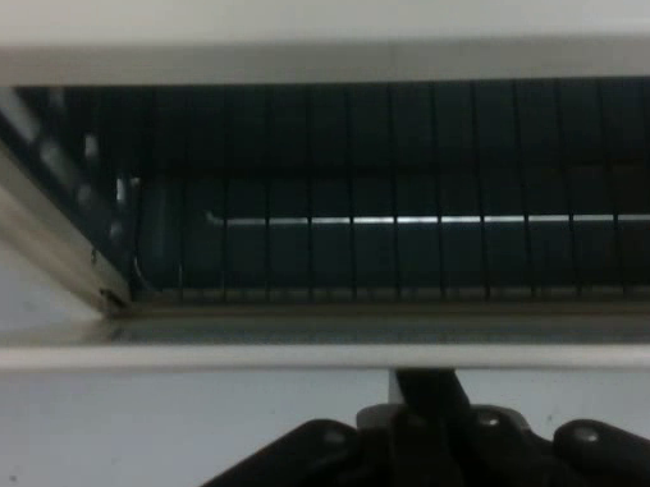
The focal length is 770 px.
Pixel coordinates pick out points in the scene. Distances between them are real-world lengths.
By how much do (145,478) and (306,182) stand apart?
0.634ft

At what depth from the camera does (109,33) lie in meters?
0.165

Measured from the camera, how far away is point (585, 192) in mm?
452

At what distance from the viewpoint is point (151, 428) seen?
44.3cm

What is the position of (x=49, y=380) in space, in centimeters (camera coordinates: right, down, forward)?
(-16.2, 8.1, 45.1)

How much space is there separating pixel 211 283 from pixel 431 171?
0.144m

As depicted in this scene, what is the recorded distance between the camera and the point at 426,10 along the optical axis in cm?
16.6

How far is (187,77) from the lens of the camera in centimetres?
17.2

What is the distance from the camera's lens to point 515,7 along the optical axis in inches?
6.55

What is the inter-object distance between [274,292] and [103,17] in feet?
0.905

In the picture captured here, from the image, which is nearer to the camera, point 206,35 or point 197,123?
point 206,35

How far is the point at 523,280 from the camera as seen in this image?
0.438 m

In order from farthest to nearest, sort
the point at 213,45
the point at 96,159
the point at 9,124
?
the point at 96,159 > the point at 9,124 > the point at 213,45

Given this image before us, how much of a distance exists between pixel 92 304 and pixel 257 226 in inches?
4.21

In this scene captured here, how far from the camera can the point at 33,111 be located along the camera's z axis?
26.3 centimetres

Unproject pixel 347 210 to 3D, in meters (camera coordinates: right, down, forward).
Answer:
(0.013, -0.019, 0.451)

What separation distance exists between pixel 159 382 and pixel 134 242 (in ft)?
0.308

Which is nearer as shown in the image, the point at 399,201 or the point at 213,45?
the point at 213,45

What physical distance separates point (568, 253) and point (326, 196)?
0.459ft

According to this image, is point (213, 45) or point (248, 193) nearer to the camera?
point (213, 45)

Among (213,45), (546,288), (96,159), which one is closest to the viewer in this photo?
(213,45)

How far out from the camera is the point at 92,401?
0.447 m

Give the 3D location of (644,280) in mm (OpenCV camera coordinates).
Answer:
(176, 21, 437)
